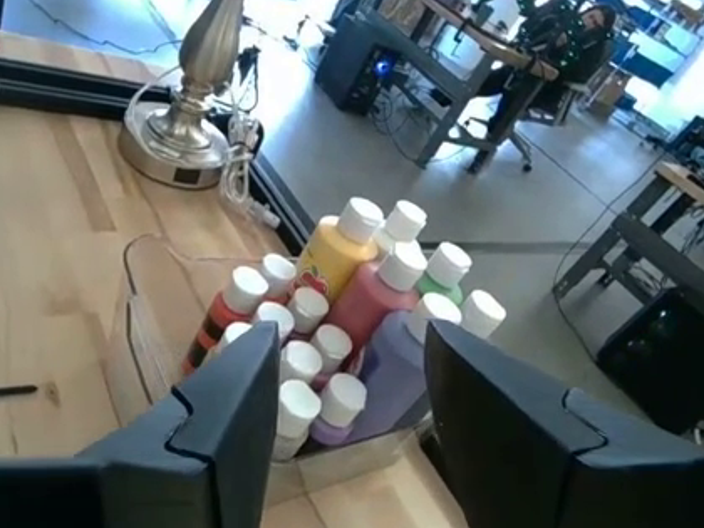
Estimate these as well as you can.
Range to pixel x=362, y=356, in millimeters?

364 mm

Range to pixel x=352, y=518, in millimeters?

400 mm

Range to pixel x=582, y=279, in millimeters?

3113 mm

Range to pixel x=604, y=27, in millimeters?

3521 mm

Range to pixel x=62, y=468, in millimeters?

34 mm

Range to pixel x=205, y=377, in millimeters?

78 mm

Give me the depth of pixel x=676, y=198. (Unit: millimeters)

2878 mm

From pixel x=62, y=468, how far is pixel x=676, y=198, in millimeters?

3311 mm

